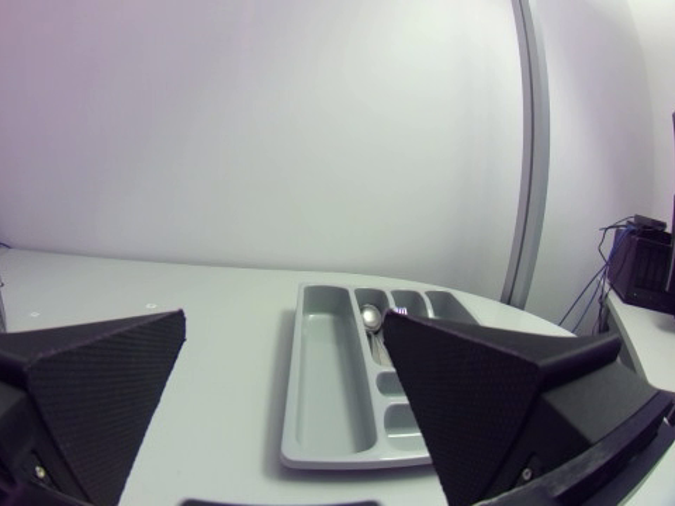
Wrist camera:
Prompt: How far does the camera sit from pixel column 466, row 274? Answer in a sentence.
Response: In this image, the depth of pixel column 466, row 274 is roughly 918 mm.

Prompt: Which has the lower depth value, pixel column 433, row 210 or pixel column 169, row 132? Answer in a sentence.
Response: For pixel column 433, row 210 versus pixel column 169, row 132, closer to the camera is pixel column 169, row 132.

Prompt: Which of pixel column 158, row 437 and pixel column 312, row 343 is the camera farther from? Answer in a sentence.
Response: When pixel column 158, row 437 and pixel column 312, row 343 are compared by camera distance, the farther is pixel column 312, row 343.

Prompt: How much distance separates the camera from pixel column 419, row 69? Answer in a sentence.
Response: From the viewpoint of this photo, pixel column 419, row 69 is 742 mm away.

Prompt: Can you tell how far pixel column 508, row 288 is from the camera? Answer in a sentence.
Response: In camera coordinates, pixel column 508, row 288 has a depth of 703 mm.

